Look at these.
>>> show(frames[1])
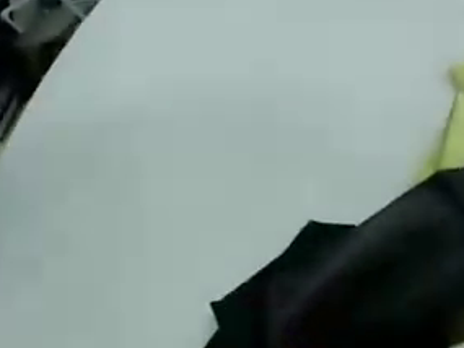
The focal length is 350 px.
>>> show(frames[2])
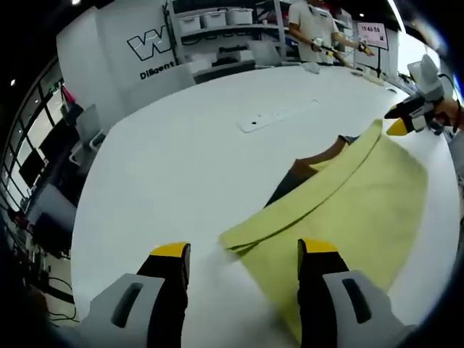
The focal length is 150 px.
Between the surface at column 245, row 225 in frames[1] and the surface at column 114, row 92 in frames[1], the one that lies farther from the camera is the surface at column 114, row 92 in frames[1].
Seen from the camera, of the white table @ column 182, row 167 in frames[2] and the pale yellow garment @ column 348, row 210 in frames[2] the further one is the white table.
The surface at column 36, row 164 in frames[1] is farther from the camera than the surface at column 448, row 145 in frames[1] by 8.3 centimeters.
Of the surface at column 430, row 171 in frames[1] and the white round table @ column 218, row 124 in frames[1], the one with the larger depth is the white round table @ column 218, row 124 in frames[1].
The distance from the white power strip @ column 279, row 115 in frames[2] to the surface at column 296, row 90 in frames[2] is 22.4 centimeters.
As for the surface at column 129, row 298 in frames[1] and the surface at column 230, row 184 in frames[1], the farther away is the surface at column 230, row 184 in frames[1].
